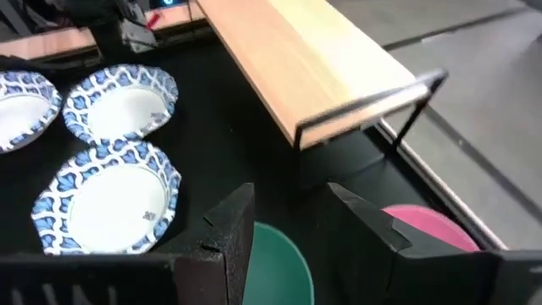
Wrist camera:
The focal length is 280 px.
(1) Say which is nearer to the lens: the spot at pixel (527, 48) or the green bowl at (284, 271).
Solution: That would be the green bowl at (284, 271).
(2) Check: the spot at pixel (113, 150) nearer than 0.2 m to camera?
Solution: no
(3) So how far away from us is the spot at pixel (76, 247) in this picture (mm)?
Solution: I'd say 345 mm.
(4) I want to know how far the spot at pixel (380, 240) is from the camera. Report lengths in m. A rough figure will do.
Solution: Maybe 0.07 m.
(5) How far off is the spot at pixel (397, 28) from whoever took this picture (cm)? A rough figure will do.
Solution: Estimated at 216 cm.
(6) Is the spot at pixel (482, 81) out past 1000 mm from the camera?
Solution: yes
